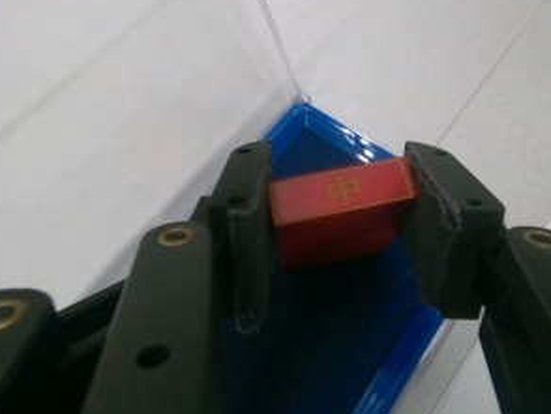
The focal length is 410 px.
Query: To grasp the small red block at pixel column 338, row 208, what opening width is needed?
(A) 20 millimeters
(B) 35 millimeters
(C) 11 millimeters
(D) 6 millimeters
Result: B
